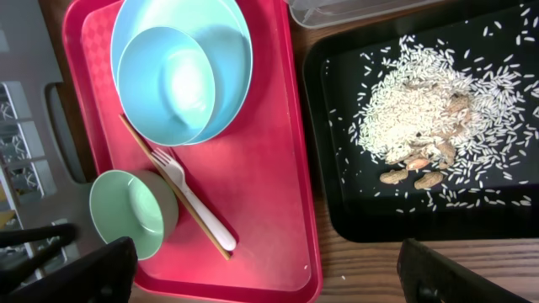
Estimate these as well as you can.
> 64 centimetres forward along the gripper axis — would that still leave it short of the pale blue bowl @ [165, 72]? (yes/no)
no
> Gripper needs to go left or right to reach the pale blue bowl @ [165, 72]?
Pretty sure it's left.
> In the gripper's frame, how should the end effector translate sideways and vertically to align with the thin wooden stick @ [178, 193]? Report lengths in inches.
The gripper should go 4.5 inches to the left and 4.9 inches down.
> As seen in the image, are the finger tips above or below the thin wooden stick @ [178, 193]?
In the image, the finger tips are below the thin wooden stick @ [178, 193].
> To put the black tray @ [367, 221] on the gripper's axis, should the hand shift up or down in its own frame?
In the end effector's frame, the vertical direction toward the black tray @ [367, 221] is down.
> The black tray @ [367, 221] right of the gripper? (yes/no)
yes
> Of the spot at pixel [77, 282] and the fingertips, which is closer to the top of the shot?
The fingertips are nearer the top of the shot than the spot at pixel [77, 282].
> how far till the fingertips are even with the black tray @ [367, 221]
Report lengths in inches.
Around 6.1 inches forward.
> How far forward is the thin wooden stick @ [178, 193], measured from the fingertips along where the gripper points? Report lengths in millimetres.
Something like 225 millimetres.
